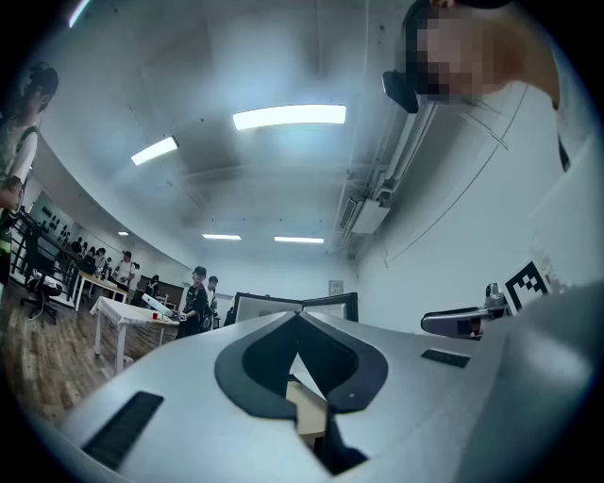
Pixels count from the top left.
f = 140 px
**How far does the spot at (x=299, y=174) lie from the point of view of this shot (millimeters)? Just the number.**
2549

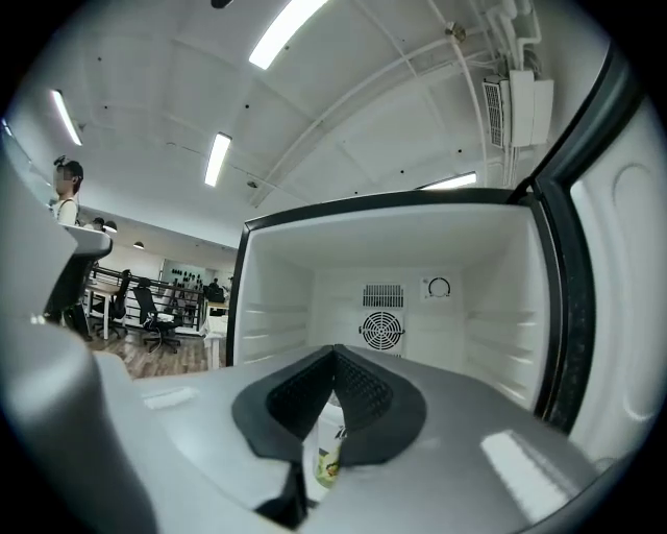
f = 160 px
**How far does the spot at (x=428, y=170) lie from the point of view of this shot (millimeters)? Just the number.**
2435

